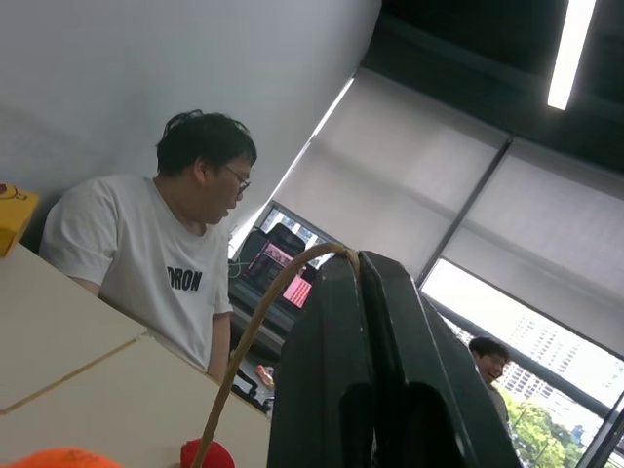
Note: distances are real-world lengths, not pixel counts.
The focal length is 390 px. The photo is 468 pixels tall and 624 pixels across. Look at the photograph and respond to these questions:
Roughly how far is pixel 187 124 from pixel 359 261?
35.46 inches

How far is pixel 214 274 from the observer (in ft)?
3.431

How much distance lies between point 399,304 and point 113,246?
83.8 cm

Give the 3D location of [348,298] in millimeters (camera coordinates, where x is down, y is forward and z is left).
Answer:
(11, 72, -7)

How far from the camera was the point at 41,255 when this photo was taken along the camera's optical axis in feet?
2.480

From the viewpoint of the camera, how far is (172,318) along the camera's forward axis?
90.9 cm

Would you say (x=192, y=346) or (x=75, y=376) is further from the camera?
(x=192, y=346)

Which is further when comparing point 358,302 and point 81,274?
point 81,274

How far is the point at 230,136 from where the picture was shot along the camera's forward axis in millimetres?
901

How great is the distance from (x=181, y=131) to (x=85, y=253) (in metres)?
0.347

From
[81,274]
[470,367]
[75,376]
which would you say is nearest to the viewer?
[470,367]

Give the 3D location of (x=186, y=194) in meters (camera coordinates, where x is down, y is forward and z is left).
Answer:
(-0.102, 0.918, 0.290)

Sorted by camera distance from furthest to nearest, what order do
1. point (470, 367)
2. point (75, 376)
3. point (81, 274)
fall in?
point (81, 274), point (75, 376), point (470, 367)

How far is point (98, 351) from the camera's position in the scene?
0.537 meters

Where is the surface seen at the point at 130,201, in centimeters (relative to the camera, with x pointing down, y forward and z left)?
(-8.0, 84.6, 39.2)

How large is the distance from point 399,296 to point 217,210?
0.914 m

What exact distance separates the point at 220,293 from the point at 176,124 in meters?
0.461

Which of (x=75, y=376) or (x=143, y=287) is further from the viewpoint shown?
(x=143, y=287)

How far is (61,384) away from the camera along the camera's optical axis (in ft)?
1.425

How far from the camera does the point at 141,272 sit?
33.12 inches

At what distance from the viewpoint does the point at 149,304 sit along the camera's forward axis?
86.1cm

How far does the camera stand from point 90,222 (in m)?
0.772

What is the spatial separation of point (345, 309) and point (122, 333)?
66.9 centimetres
